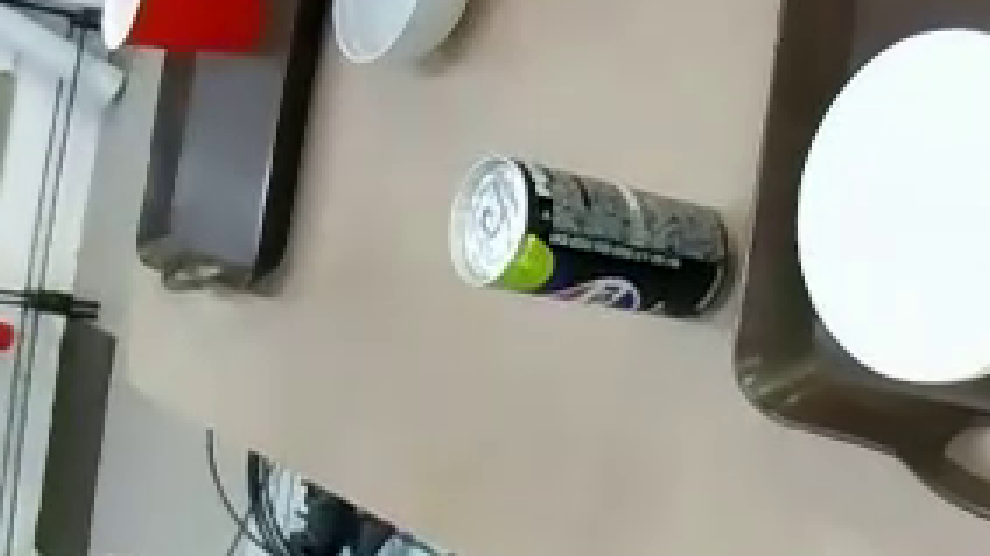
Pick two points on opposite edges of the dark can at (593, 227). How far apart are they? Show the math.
Actual size ≈ 4.9 cm
Edges: (581, 302), (601, 182)
Size in the image = √((601 − 581)² + (302 − 182)²) = 122 px
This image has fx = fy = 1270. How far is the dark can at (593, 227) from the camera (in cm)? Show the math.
Distance = focal length × actual size / size in the image = 1270 × 4.9 / 122 = 51.0 cm
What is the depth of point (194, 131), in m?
1.106
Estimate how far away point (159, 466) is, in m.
3.826
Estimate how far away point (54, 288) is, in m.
4.556
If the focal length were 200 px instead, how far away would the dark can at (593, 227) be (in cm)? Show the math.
Distance = focal length × actual size / size in the image = 200 × 4.9 / 122 = 8.0 cm
